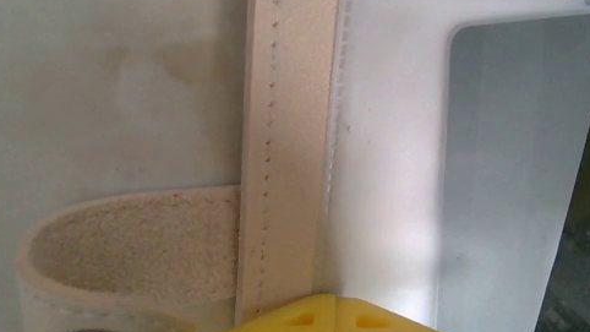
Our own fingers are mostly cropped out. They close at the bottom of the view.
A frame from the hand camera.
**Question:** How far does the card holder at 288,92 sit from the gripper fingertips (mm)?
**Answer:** 47 mm

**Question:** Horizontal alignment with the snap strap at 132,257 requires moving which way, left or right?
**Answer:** left

